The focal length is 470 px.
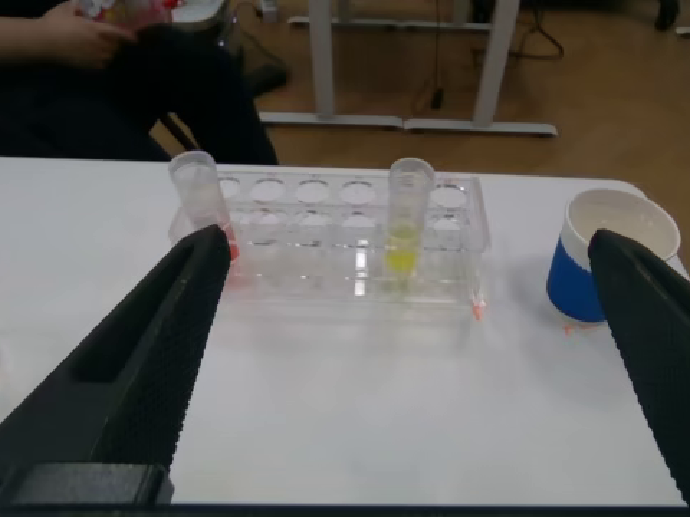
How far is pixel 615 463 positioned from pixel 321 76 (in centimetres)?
159.3

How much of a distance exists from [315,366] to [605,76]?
2.271 metres

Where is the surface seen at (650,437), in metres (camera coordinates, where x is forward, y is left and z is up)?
(0.306, -0.212, -0.124)

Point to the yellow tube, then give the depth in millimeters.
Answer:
(407, 221), 333 millimeters

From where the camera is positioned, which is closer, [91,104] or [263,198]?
[263,198]

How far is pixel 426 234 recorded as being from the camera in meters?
0.344

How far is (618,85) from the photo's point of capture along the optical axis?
6.548ft

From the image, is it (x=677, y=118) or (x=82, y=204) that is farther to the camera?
(x=677, y=118)

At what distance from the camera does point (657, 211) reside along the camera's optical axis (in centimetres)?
32.0

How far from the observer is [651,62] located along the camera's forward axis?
2.130 metres

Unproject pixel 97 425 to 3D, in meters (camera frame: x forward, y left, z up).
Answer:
(0.084, 0.044, -0.030)

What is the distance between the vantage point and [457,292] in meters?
0.376

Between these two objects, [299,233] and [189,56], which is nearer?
[299,233]

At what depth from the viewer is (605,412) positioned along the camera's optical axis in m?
0.319

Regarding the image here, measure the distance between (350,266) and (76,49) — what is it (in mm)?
787

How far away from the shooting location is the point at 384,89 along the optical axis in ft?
6.585

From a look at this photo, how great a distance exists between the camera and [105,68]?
97.3 cm

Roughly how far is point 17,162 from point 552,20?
8.853 ft
